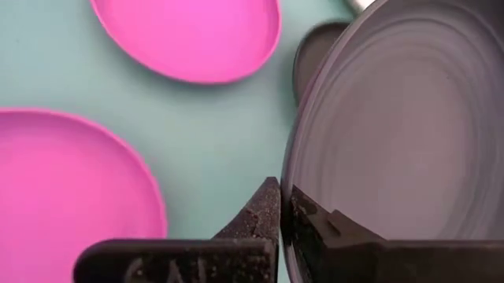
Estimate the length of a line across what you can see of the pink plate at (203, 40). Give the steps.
True span ≈ 17.1 cm
Opposite edges: (115, 41), (277, 41)
Span in pixels = 277 − 115 = 162 px
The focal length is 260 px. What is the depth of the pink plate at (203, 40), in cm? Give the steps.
Depth = focal length × true span ÷ span in pixels = 260 × 17.1 ÷ 162 = 27.4 cm
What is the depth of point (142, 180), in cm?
22.3
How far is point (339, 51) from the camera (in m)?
0.108
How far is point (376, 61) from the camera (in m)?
0.127
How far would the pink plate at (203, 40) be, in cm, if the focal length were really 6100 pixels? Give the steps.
Depth = focal length × true span ÷ span in pixels = 6100 × 17.1 ÷ 162 = 643.9 cm
